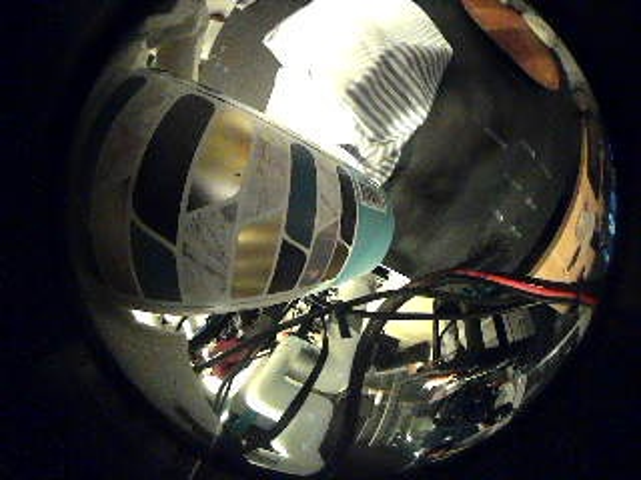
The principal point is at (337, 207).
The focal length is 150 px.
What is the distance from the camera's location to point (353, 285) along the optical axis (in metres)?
0.382

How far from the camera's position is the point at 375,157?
18.6 cm

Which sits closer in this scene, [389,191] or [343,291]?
[389,191]

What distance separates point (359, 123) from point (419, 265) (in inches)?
11.26

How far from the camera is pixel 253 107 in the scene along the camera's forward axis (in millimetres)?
282

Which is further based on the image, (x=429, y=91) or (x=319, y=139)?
(x=319, y=139)

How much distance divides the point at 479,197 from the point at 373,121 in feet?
0.723

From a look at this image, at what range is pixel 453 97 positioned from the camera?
16.5 cm

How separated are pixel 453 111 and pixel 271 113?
33.3cm

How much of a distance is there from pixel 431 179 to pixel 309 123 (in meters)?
0.227

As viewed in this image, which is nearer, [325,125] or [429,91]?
[429,91]

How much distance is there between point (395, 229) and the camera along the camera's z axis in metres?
0.269

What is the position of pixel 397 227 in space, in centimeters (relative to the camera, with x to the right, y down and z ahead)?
(10.3, 4.4, 26.7)

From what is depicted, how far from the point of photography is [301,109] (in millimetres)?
237

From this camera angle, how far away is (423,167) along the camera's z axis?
0.220 metres

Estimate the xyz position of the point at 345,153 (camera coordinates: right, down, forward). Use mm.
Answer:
(5, -72, 209)

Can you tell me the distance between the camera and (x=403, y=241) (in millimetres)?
272

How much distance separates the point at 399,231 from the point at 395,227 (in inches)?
0.46

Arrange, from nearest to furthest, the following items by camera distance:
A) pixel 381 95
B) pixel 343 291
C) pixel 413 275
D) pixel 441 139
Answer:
pixel 381 95 → pixel 441 139 → pixel 413 275 → pixel 343 291

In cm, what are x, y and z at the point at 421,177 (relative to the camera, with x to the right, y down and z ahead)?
(13.0, -4.3, 22.6)

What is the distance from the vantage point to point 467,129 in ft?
0.572

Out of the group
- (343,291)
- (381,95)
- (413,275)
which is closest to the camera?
(381,95)
